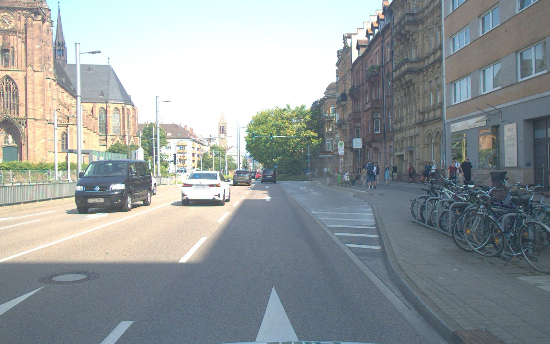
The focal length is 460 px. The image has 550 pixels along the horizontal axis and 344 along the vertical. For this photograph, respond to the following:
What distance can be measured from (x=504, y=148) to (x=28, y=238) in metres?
24.2

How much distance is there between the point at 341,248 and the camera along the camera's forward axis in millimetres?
9027

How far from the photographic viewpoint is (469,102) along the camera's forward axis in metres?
30.1

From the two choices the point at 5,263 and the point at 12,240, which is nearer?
the point at 5,263

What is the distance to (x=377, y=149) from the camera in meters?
54.7

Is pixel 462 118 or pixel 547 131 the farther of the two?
pixel 462 118

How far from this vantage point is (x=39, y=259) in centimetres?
770

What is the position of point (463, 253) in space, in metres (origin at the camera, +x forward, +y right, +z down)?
(7.57, 3.00, 1.31)

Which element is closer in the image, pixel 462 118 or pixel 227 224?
pixel 227 224

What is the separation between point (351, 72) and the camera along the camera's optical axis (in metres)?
70.1

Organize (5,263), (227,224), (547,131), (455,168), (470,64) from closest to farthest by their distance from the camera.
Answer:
(5,263) → (227,224) → (547,131) → (455,168) → (470,64)

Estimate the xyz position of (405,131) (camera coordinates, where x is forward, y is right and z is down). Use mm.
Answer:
(43003, 11687, -3325)

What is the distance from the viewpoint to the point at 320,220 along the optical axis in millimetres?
13799

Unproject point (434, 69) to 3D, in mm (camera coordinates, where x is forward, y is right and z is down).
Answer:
(36590, 12267, -7499)

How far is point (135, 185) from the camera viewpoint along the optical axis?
1807 centimetres

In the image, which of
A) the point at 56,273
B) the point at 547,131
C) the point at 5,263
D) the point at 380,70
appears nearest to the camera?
the point at 56,273

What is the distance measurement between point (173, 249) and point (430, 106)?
3308cm

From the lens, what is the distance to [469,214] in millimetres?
8208

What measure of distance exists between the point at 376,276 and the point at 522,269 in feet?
6.56

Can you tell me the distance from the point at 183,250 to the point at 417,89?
113 ft

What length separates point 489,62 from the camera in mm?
27454

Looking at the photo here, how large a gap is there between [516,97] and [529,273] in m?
21.1

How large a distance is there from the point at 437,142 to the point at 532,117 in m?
13.2
